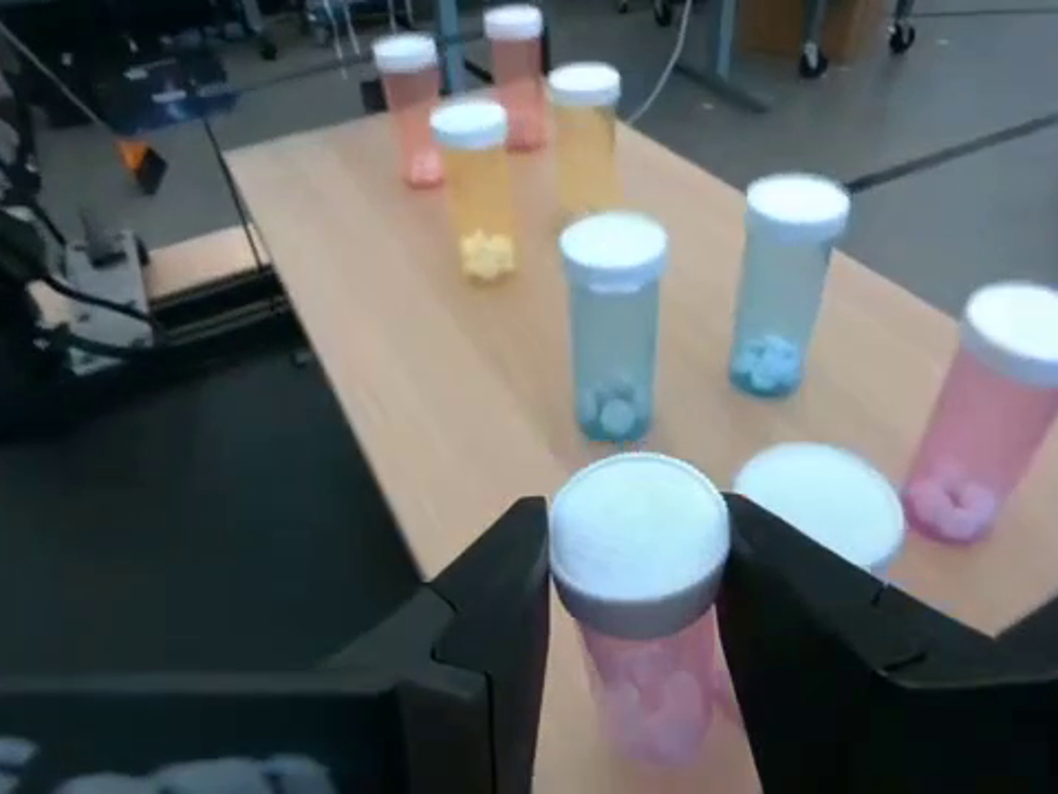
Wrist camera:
(1) Tell me the width of the yellow bottle seen at (468, 122) in the real world.
Solution: 23 mm
(2) How long is the yellow bottle seen at (468, 122) physically?
Solution: 65 mm
(3) What's the z-distance of the white cap seen at (638, 517) from the camera?
Solution: 103 mm
